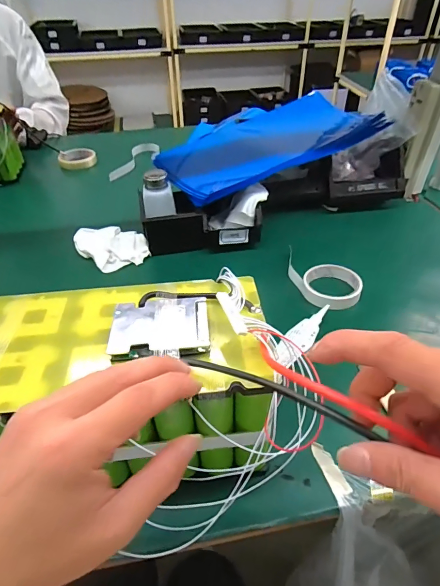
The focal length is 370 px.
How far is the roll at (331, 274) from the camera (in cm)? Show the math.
Opposite edges: (287, 270), (360, 298)
True size ≈ 12.7 cm
Size in pixels = √((360 - 287)² + (298 - 270)²) = 78 px
Depth = focal length · true size / size in pixels = 370 · 12.7 / 78 = 60.2 cm
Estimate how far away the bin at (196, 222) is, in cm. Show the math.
Opposite edges: (142, 225), (262, 217)
True size ≈ 22.3 cm
Size in pixels = √((262 - 142)² + (225 - 217)²) = 120 px
Depth = focal length · true size / size in pixels = 370 · 22.3 / 120 = 68.8 cm
